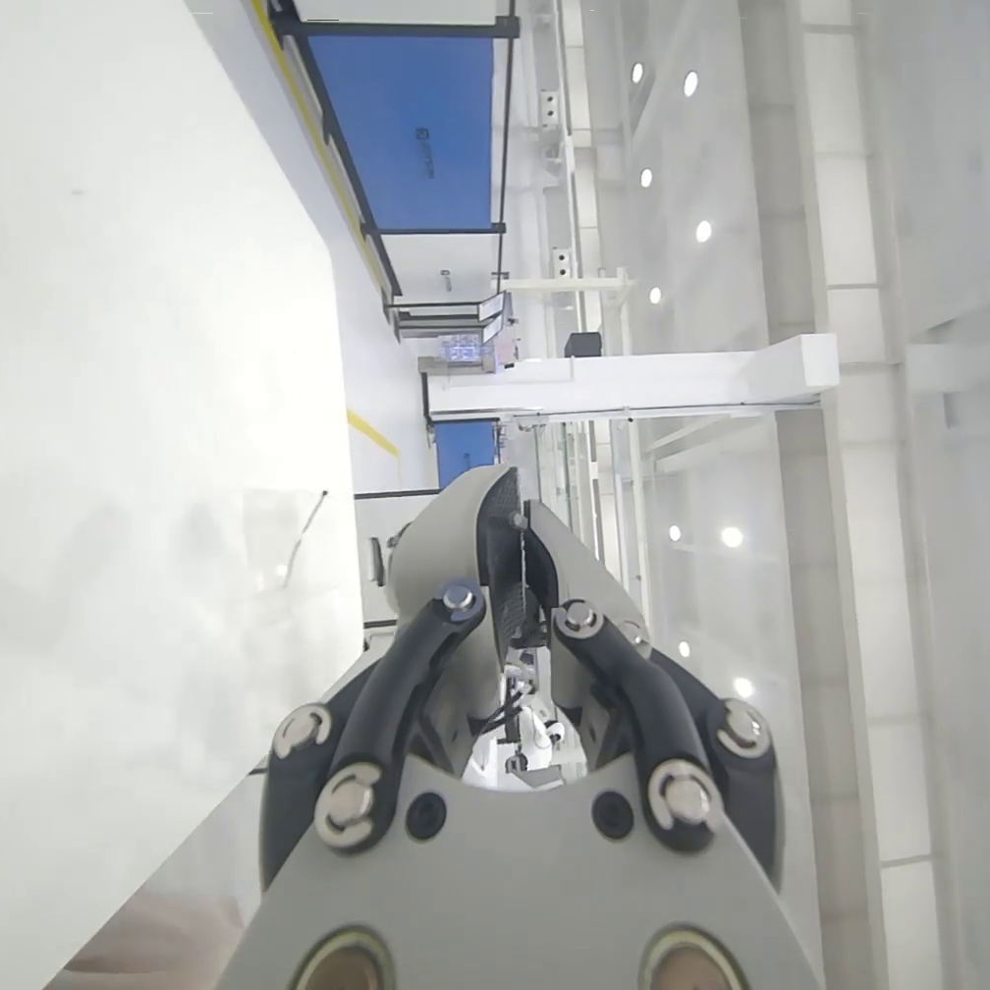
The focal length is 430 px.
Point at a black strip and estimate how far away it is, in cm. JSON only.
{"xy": [285, 23], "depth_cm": 141.0}
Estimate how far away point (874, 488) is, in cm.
306.7
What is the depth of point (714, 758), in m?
0.07
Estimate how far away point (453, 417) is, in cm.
355.8
